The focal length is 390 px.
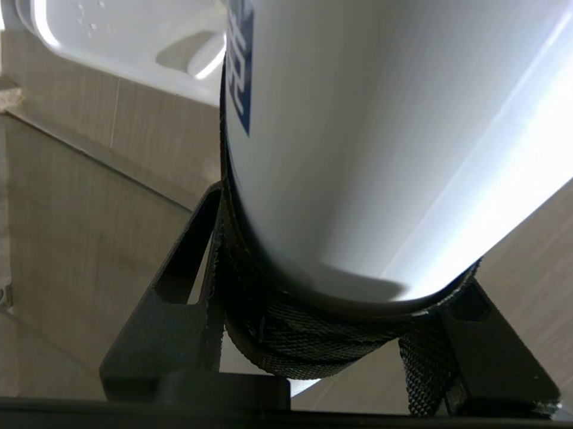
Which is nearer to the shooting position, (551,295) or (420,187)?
(420,187)

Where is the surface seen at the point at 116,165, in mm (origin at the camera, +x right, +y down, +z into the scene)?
(-330, -94, 722)

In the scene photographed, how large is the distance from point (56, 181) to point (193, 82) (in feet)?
2.068

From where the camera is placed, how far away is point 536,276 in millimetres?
563

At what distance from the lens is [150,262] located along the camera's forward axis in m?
0.800

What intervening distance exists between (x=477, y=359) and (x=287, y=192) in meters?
0.048

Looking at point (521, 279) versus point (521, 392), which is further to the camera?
point (521, 279)

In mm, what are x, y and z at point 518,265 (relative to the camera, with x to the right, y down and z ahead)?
(337, 74, 566)

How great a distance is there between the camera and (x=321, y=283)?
0.233 ft

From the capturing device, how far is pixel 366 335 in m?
0.083

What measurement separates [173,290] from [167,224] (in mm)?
693

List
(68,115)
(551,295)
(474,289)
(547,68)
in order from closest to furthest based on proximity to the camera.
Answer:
1. (547,68)
2. (474,289)
3. (551,295)
4. (68,115)

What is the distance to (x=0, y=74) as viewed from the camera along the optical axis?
0.735 metres

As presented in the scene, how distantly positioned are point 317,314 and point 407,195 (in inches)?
1.31

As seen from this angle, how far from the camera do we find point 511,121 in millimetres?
47

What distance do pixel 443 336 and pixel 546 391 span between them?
0.060 feet

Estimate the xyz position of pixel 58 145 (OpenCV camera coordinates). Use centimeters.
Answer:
(-44.7, -13.6, 72.6)

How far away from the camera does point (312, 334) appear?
0.275 feet

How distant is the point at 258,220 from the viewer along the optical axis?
0.226 ft

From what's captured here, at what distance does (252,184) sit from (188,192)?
2.233 ft

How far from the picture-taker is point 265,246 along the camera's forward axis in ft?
0.234

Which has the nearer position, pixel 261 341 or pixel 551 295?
pixel 261 341

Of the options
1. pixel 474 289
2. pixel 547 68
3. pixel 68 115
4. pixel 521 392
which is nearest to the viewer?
pixel 547 68
